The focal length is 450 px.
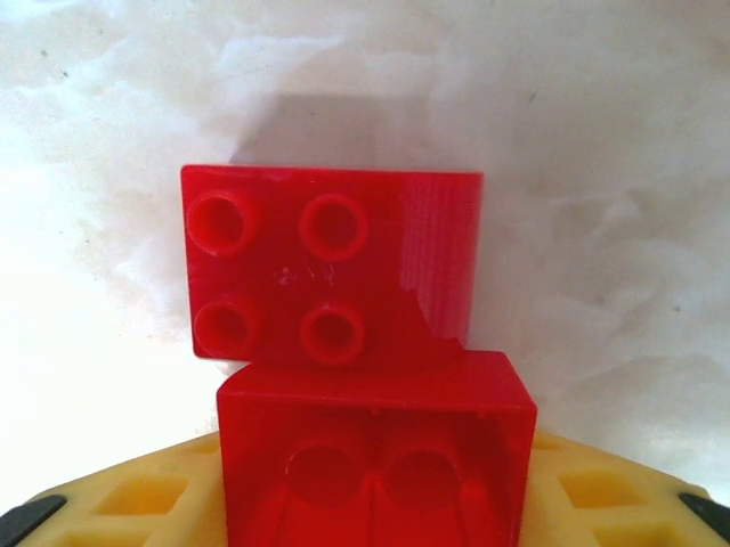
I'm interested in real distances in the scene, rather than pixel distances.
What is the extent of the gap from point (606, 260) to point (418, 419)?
0.047m

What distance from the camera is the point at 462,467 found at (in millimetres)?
72

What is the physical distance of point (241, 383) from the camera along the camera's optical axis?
7.2 cm

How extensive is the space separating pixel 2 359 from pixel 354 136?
0.302 feet

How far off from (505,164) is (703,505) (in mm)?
59

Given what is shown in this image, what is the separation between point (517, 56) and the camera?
0.076 metres

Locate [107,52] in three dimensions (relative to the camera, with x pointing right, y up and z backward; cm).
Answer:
(-4.7, 4.1, -8.0)

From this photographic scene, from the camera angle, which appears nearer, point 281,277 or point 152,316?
point 281,277

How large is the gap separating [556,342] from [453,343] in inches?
1.01

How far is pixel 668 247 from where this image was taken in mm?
82

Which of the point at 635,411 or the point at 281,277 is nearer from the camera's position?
the point at 281,277

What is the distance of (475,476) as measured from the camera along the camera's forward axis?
0.238 ft

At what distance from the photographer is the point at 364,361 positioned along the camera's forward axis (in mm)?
73

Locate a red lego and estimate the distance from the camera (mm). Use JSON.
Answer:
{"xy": [376, 456], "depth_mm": 73}

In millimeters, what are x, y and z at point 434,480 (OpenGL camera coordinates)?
(11, -32, -71)

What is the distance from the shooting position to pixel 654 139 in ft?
0.255

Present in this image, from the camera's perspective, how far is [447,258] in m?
0.071
